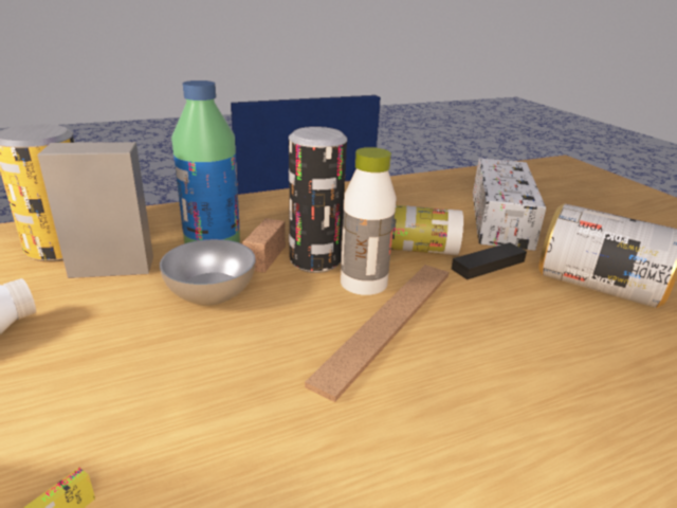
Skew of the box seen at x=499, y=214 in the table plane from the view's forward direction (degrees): 10
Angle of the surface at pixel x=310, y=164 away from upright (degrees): 0
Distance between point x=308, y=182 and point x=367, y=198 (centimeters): 6.0
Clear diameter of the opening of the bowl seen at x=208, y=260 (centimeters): 8.0
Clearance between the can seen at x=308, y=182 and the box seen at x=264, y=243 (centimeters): 1.4
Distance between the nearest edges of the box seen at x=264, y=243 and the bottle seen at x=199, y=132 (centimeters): 2.8
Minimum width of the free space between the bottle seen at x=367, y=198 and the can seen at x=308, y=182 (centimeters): 1.1
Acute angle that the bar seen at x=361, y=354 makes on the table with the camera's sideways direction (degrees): 58
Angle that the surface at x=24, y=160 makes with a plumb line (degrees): 0
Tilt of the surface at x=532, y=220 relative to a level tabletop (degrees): 90
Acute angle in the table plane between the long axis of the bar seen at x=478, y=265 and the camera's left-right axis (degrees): 31
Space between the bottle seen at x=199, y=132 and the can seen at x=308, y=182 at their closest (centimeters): 6.4
